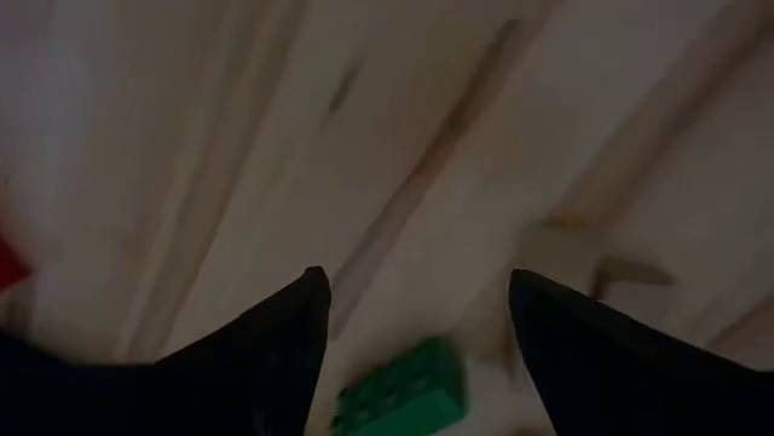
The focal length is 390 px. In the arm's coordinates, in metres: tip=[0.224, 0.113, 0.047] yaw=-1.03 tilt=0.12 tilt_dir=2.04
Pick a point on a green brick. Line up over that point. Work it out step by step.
Green brick: at (404, 401)
Where the gripper would land: (430, 226)
Offset right in the image ≈ -0.008 m
Offset up in the image ≈ -0.069 m
Image right, in the arm's axes = (cos(yaw), sin(yaw)) = (cos(-1.03), sin(-1.03)) = (0.515, -0.857)
Image up, in the arm's axes = (-sin(yaw), cos(yaw)) = (0.857, 0.515)
Move = offset right × image right + offset up × image up = -0.008 × (0.515, -0.857) + (-0.069) × (0.857, 0.515) = (-0.063, -0.029) m
Target = tip + move = (0.224, 0.113) + (-0.063, -0.029) = (0.161, 0.084) m
Distance to move = √((-0.063)² + (-0.029)²) = 0.069 m
Lined up already (within 0.02 m)? 0.069 ≥ 0.02, so no
